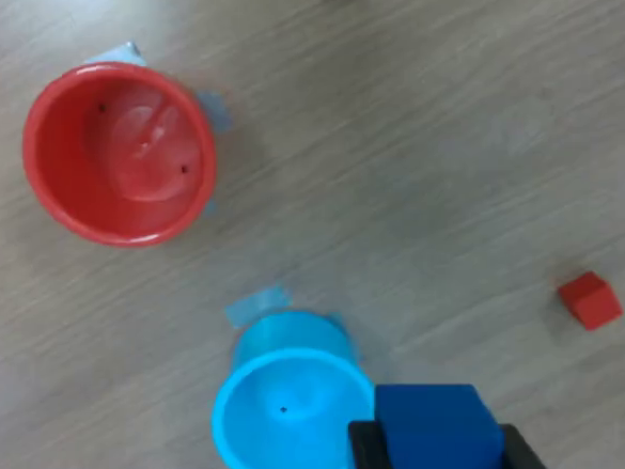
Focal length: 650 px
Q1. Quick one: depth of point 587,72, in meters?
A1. Around 0.405 meters.

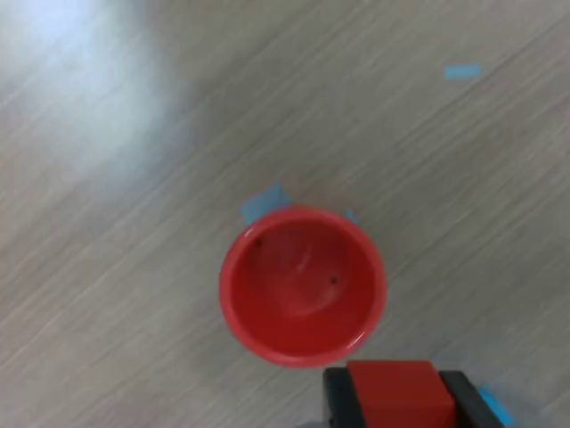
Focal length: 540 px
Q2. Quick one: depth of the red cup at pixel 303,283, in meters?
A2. Around 0.379 meters.

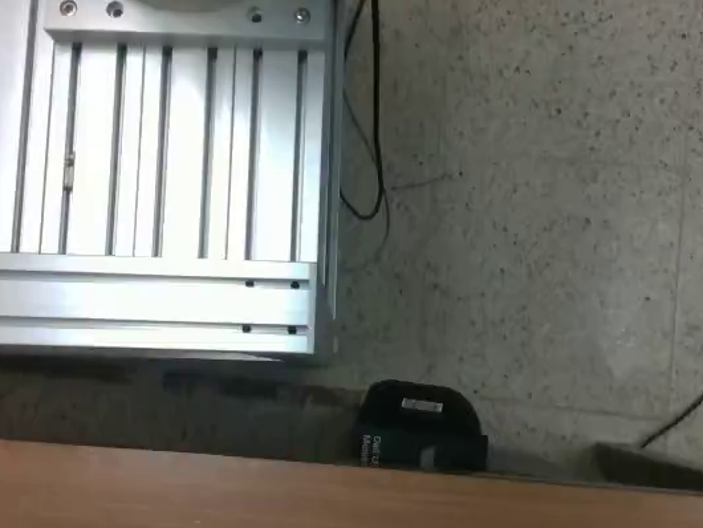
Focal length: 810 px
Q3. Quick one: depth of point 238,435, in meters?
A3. Around 1.301 meters.

